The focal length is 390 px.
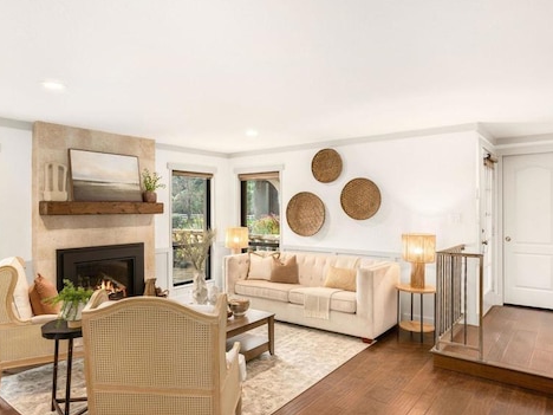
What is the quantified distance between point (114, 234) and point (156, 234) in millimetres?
771

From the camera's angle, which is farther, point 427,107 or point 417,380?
point 427,107

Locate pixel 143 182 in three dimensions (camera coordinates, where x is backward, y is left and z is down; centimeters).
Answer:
(-524, 183, -34)

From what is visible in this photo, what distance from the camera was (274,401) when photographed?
2925 millimetres

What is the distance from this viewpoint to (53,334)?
2427 mm

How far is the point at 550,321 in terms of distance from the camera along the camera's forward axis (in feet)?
16.4

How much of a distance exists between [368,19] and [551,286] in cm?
513

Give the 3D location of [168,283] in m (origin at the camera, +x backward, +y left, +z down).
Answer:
(-5.67, 1.62, 1.13)

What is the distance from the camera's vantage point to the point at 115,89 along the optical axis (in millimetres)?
3225

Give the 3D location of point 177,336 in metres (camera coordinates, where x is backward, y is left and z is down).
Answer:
(-1.83, 0.48, 0.62)

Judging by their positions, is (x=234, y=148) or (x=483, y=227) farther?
(x=234, y=148)

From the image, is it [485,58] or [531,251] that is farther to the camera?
[531,251]

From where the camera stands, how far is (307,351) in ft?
13.1

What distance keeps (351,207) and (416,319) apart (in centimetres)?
170

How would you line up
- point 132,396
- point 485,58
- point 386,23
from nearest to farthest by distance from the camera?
point 132,396 < point 386,23 < point 485,58

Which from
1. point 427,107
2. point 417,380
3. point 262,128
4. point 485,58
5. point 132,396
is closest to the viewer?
point 132,396

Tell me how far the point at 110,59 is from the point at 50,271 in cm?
276

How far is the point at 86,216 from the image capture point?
461 centimetres

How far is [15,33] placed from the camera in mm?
2188

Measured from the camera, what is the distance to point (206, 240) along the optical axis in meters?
5.74

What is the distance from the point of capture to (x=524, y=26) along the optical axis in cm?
229

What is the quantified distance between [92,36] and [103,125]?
2455 mm

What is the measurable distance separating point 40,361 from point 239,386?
1.74m
